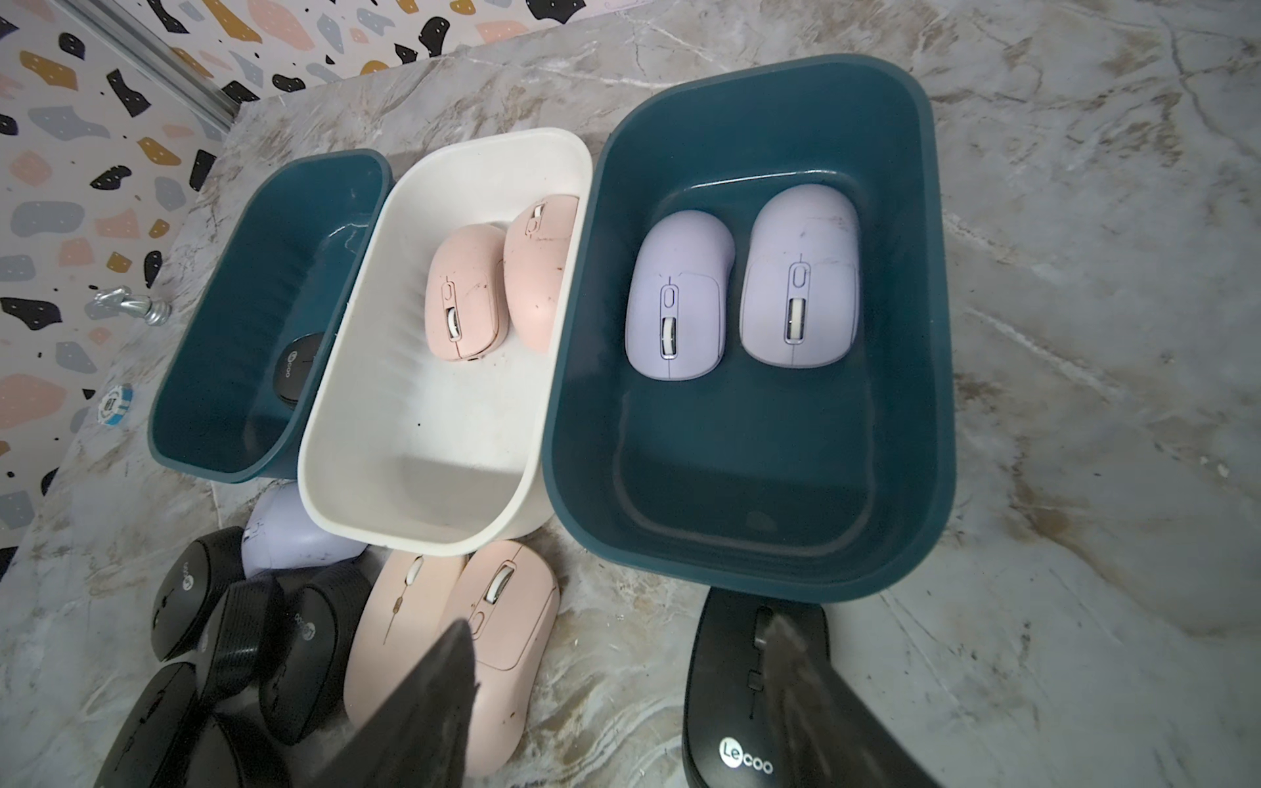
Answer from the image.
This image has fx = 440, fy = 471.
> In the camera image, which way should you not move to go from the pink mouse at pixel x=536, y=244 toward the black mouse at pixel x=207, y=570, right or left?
Right
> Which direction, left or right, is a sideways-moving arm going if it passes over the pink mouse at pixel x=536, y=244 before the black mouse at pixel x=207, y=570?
Left
